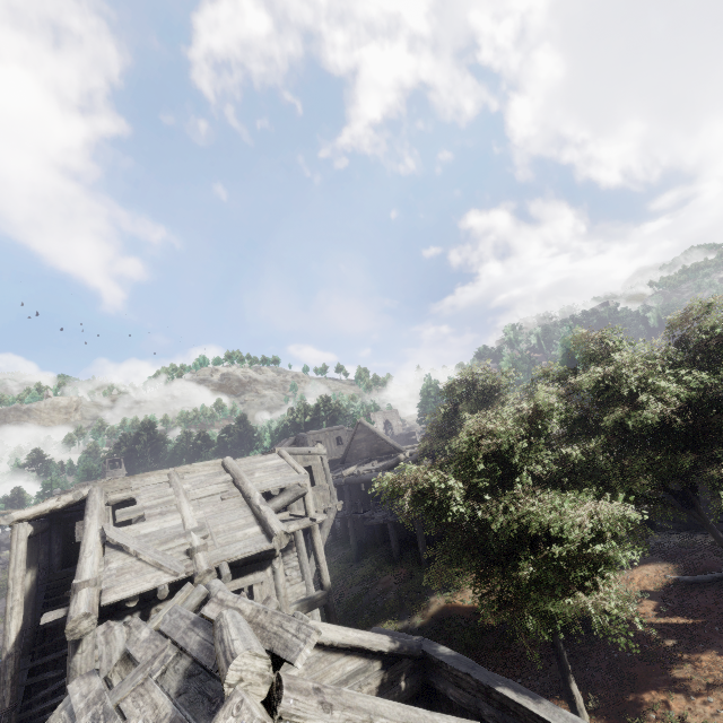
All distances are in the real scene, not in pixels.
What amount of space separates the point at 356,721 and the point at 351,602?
17.3m

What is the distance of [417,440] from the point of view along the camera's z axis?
186 feet

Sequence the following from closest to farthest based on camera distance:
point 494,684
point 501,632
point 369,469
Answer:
point 494,684 < point 501,632 < point 369,469

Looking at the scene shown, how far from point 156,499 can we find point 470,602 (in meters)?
13.5

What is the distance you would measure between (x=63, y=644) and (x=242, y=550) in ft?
37.8

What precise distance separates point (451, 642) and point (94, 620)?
1205 centimetres

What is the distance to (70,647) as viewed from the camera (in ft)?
26.8

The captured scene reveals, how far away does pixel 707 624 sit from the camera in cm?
990

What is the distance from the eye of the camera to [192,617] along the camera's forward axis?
17.8 ft

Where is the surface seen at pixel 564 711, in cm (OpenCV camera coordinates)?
(334, 576, 596)

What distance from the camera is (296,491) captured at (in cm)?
1449

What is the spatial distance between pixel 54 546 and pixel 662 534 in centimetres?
2549

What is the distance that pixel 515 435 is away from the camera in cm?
922

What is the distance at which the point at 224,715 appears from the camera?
3057 millimetres

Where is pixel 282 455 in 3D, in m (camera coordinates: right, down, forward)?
(-3.58, 4.31, 16.50)

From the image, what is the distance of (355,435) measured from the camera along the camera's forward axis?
28.7 m

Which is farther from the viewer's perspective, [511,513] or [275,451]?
[275,451]

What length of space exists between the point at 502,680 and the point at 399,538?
18.1m

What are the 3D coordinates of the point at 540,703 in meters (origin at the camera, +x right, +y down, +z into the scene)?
(3.07, 5.86, 6.20)

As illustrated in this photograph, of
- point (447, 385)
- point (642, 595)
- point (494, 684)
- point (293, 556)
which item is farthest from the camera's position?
point (447, 385)

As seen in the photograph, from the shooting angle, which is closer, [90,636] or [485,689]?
[485,689]

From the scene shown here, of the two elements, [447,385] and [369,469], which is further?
[369,469]

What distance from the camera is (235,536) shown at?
10977 mm
